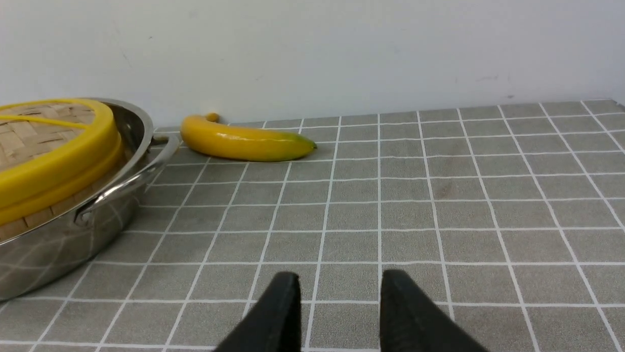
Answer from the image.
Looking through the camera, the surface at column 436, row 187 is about 399 millimeters away.
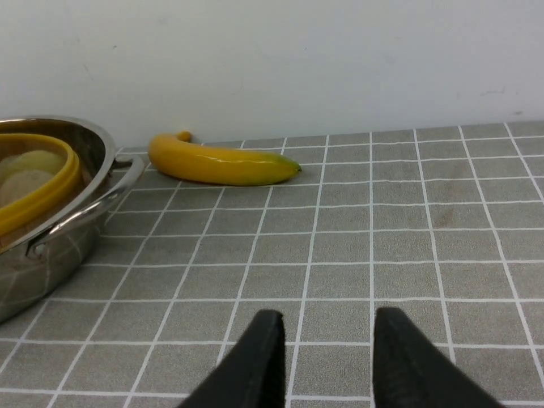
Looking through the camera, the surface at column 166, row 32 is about 495 millimeters away.
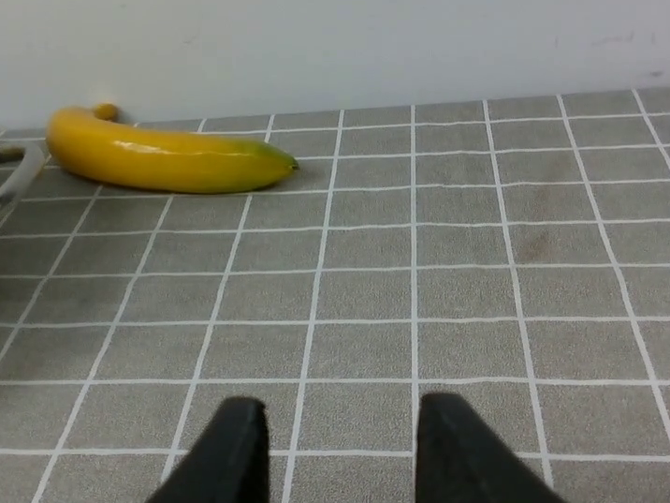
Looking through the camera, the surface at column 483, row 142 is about 484 millimeters away.
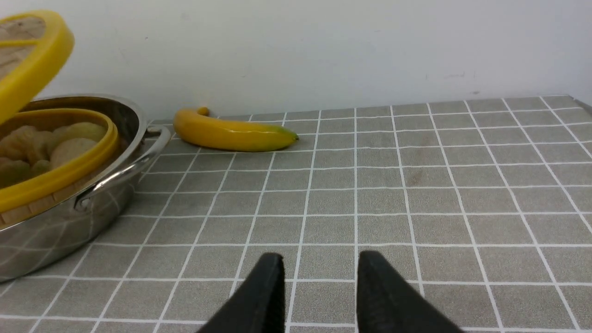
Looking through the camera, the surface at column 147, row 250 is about 351 millimeters away.
